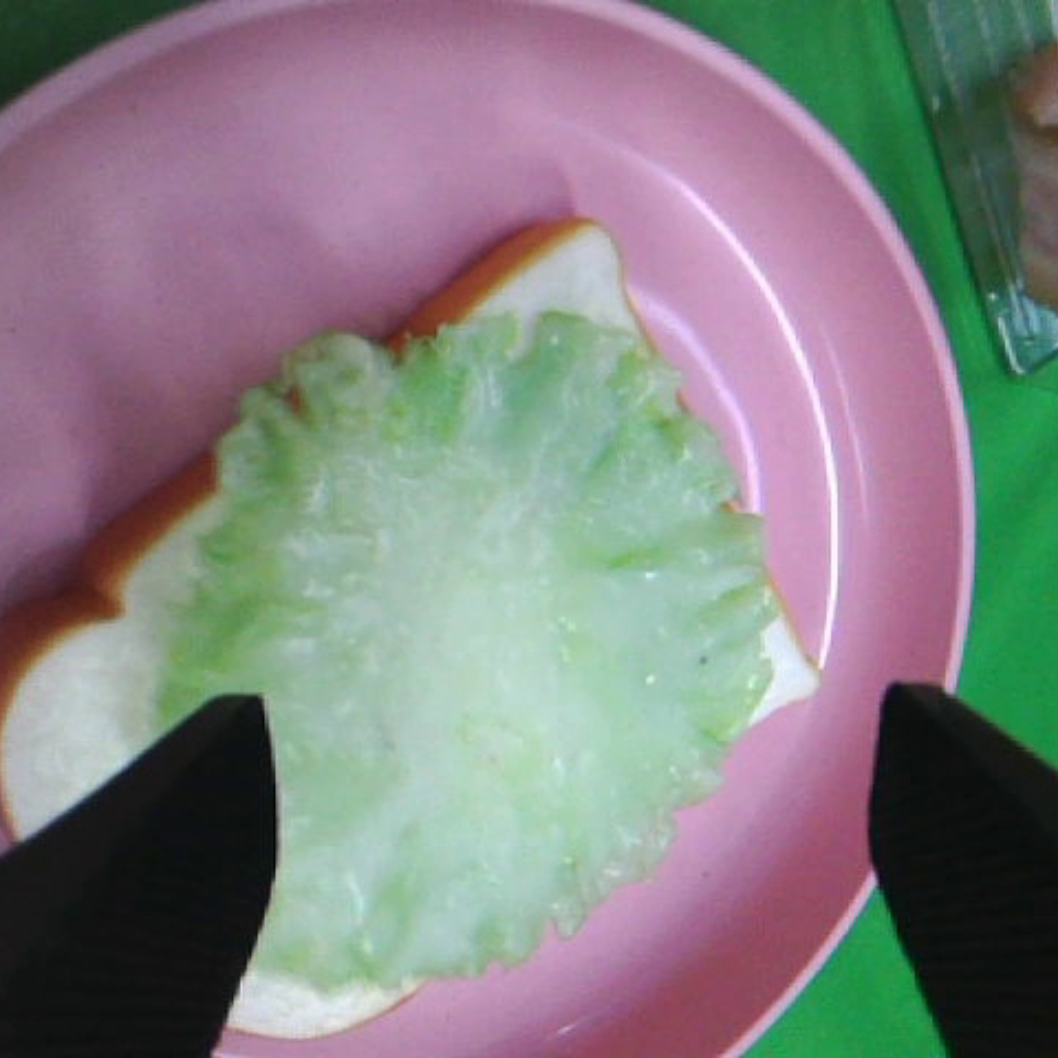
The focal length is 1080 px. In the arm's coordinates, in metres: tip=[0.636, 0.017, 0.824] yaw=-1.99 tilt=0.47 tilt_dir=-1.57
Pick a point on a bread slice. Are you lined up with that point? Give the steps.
Bread slice: pixel (73, 662)
Spot straight below the gripper: (397, 609)
Error right in the image ≈ -0.048 m
Error up in the image ≈ -0.004 m
Image right, in the arm's axes = (cos(yaw), sin(yaw)) = (cos(-1.99), sin(-1.99)) = (-0.407, -0.913)
Image up, in the arm's axes = (-sin(yaw), cos(yaw)) = (0.913, -0.407)
Move = error right · image right + error up · image up = -0.048 · (-0.407, -0.913) + (-0.004) · (0.913, -0.407) = (0.016, 0.045) m
Target = tip + move = (0.636, 0.017) + (0.016, 0.045) = (0.652, 0.062) m
Length of the move = √(0.016² + 0.045²) = 0.048 m
Lined up (within 0.02 m)? 0.048 ≥ 0.02, so no
